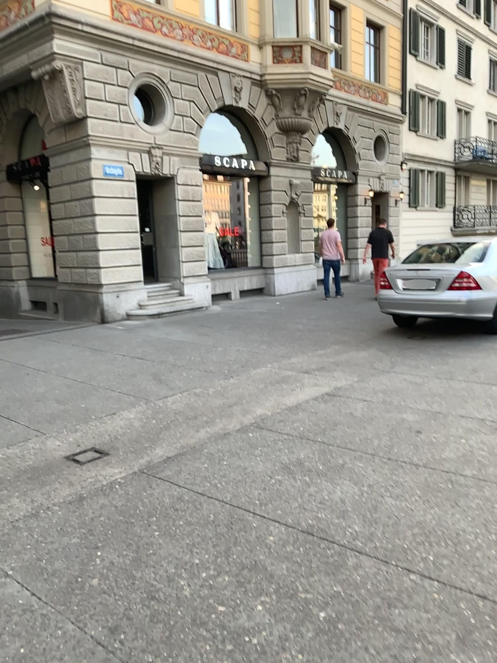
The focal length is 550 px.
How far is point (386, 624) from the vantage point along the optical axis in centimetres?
212

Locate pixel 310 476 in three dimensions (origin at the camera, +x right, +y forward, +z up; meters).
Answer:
(0.39, 3.49, -0.93)

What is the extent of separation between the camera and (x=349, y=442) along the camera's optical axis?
13.2 feet

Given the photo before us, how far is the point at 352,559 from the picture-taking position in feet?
8.36

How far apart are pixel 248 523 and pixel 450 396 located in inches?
109

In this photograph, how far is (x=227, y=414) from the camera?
15.9 feet

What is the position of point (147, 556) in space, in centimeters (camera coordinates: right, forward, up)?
(-49, 267, -110)

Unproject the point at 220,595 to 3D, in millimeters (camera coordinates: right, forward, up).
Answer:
(-125, 2334, -1124)

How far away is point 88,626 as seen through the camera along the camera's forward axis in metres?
2.20

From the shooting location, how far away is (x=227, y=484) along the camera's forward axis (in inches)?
135

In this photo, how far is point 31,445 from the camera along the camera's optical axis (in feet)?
14.2

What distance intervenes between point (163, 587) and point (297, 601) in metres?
0.59

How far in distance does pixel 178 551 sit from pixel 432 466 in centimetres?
174

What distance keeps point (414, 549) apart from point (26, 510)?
7.15 ft

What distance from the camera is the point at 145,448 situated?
4.16m

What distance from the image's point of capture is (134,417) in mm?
4938
